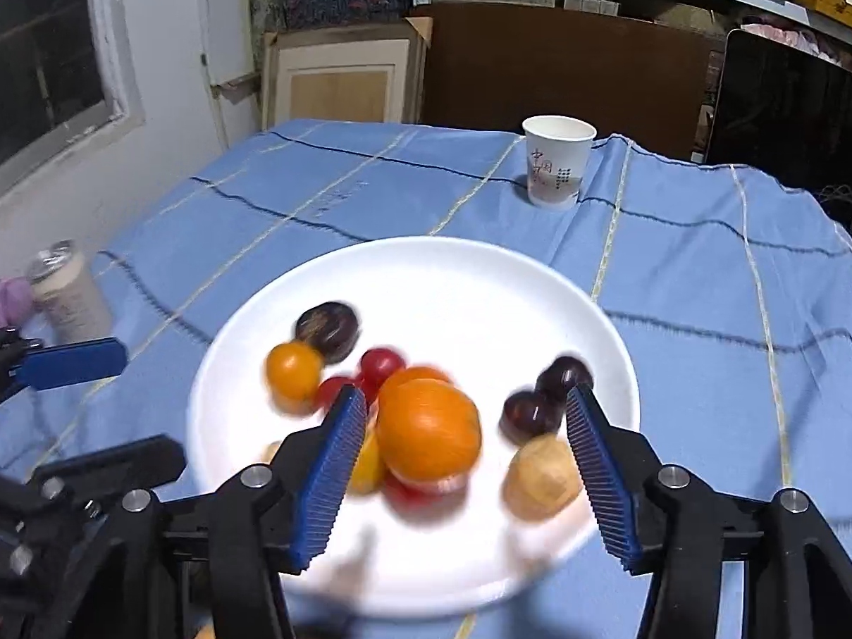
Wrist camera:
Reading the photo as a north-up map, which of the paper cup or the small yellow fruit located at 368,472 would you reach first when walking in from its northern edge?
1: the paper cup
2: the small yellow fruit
1
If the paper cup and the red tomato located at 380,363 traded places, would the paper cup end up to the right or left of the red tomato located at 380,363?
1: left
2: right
1
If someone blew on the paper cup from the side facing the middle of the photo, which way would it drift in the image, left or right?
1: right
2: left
1
